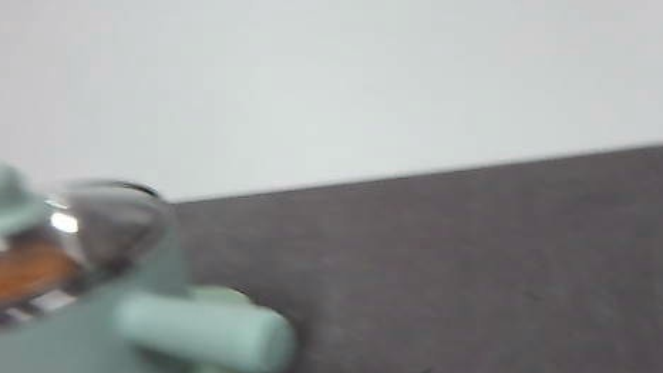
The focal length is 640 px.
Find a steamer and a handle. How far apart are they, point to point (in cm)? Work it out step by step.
Steamer: at (30, 369), depth ≈ 29.4 cm
Handle: at (202, 329), depth ≈ 29.4 cm
Difference across the image ≈ 8.0 cm
Depth difference = 29.4 - 29.4 = 0.0 cm
Distance = sqrt(difference across the image^2 + depth difference^2) = sqrt(8.0^2 + 0.0^2) = 8.0 cm
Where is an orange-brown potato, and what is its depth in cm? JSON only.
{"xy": [14, 275], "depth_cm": 32.6}
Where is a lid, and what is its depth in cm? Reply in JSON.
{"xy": [37, 239], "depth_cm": 33.3}
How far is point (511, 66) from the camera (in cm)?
68.8
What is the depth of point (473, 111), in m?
0.714
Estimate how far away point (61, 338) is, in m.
0.296
